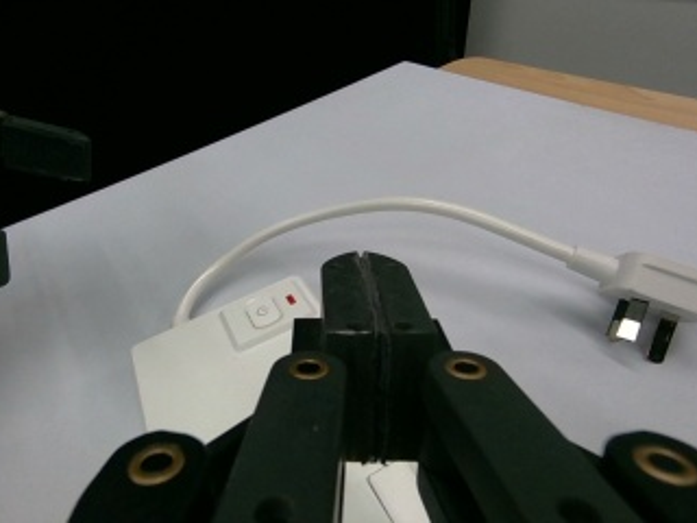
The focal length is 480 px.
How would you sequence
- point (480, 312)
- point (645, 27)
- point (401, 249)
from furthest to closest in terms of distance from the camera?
1. point (645, 27)
2. point (401, 249)
3. point (480, 312)

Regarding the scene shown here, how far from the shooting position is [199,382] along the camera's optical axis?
18.6 cm

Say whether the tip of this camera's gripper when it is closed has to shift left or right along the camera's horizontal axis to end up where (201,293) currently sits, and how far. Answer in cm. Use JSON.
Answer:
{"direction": "left", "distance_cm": 8.2}

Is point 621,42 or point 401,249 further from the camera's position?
point 621,42

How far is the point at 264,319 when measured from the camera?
0.204 metres

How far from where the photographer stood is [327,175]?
1.142 ft

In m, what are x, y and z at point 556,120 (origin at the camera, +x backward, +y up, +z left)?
(-0.361, 0.105, -0.154)

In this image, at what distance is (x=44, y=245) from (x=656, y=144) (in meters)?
0.423

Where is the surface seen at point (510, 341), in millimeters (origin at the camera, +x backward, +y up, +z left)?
(-213, -35, -71)

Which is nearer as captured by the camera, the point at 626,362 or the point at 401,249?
the point at 626,362

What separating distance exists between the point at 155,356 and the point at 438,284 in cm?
14.0

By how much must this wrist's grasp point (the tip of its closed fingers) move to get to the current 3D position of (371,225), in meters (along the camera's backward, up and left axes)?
(-0.181, 0.029, -0.012)

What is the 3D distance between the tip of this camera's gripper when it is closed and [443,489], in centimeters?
5.4

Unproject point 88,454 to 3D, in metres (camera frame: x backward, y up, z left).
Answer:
(-0.193, -0.082, 0.110)

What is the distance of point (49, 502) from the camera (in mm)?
178

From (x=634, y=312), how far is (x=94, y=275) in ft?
0.955

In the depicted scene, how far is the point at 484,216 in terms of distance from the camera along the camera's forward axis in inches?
8.44

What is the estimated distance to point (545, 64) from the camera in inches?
55.12

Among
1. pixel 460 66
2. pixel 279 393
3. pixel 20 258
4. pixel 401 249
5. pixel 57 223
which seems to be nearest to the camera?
pixel 279 393

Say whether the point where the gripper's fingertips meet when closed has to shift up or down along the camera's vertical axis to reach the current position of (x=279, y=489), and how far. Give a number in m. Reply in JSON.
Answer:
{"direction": "down", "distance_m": 0.017}

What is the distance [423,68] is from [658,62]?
3.402ft

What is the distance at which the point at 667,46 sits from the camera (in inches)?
46.41

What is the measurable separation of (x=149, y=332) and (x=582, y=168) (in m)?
0.278

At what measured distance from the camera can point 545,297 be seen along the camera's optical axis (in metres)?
0.230

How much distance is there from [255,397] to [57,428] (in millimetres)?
103

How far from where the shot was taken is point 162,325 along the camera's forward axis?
0.248 m

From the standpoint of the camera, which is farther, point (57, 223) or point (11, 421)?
point (57, 223)
